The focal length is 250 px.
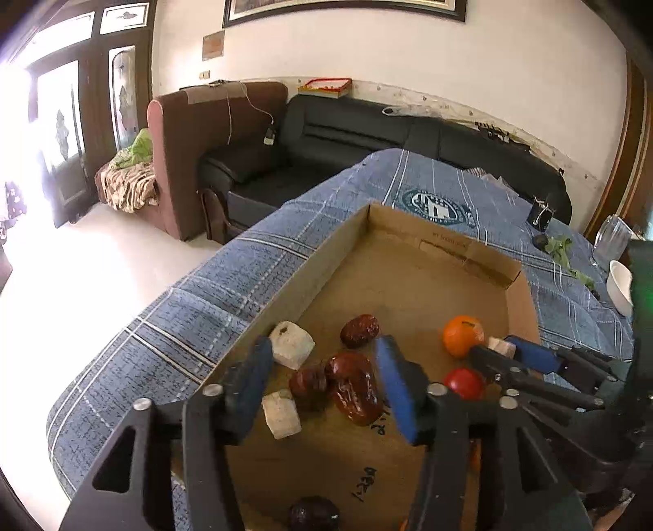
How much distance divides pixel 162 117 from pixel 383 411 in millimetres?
1342

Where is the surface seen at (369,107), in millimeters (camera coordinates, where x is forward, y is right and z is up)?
(1166, 247, 938)

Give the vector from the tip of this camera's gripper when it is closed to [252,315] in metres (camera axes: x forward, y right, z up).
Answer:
(0.053, -0.055, 0.004)

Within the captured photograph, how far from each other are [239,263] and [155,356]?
11.4 cm

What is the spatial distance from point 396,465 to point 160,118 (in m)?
1.391

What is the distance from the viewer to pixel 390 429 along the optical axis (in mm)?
131

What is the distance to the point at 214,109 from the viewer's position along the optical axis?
3.400 ft

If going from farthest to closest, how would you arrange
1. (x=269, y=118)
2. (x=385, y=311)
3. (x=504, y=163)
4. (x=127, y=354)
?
(x=269, y=118), (x=504, y=163), (x=385, y=311), (x=127, y=354)

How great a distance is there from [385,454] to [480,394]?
0.073m

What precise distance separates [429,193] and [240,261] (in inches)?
13.99

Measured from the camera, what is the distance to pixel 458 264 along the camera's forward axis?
260 millimetres

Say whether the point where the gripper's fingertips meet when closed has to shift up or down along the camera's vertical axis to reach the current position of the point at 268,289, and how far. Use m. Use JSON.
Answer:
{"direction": "up", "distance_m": 0.023}

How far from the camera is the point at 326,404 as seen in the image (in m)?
0.142

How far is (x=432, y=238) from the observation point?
26.4cm

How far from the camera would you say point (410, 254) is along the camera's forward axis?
26.9 cm

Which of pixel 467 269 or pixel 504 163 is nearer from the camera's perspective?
pixel 467 269

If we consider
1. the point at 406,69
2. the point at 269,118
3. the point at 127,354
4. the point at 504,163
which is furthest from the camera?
the point at 269,118

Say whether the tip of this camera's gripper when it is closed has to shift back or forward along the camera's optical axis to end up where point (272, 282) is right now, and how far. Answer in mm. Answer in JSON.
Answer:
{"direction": "forward", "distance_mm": 79}

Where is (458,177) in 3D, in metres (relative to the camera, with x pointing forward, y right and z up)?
(0.529, 0.330, 0.242)

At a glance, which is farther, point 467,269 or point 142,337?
point 467,269

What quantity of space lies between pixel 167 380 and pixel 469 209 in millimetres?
489

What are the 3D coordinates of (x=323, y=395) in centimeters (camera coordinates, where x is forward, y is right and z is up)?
(13.9, -0.1, -7.2)

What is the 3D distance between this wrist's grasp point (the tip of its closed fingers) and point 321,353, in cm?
4.5

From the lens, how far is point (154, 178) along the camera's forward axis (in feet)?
3.768

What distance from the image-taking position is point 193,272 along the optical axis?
21.5cm

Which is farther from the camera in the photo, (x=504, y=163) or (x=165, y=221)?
(x=165, y=221)

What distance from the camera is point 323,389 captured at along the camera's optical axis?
13.7 cm
